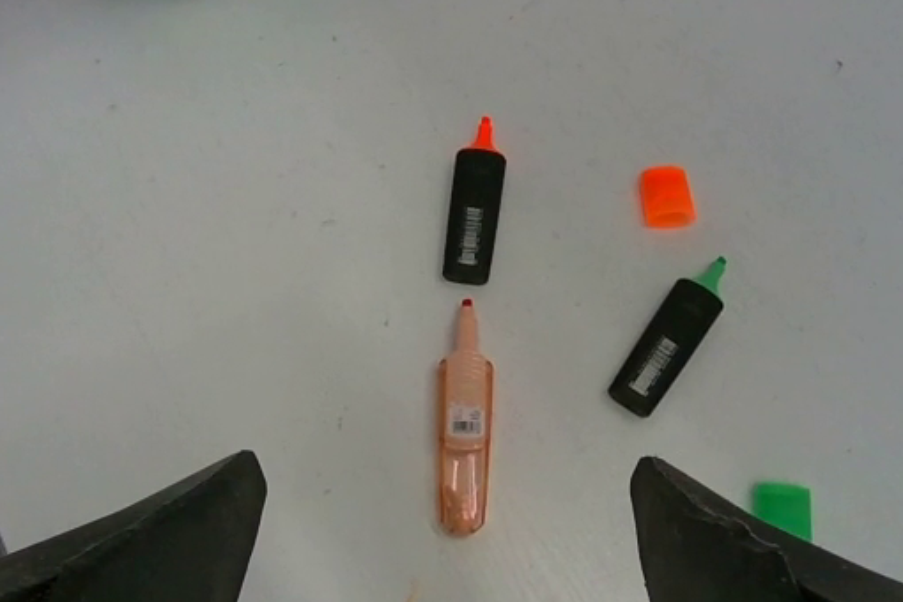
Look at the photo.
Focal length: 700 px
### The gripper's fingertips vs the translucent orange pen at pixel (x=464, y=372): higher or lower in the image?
lower

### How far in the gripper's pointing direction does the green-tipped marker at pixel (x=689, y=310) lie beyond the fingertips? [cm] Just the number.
17.3

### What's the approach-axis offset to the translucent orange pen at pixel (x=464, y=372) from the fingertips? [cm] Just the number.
13.8

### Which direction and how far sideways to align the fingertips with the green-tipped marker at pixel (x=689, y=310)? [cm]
right 11.3

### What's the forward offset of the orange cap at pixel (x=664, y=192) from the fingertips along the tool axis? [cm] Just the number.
24.1

